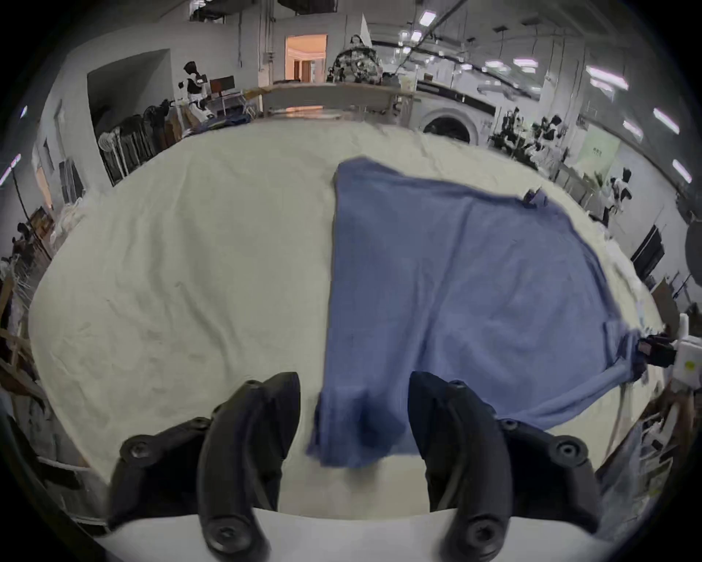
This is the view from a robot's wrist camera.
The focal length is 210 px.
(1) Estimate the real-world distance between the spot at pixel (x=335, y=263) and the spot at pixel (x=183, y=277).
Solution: 16.3 cm
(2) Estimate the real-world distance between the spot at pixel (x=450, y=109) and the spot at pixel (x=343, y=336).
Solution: 153.2 cm
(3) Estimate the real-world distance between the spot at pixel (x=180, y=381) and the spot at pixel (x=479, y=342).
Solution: 26.6 cm
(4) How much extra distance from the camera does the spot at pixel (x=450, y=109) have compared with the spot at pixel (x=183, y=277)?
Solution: 76.5 cm
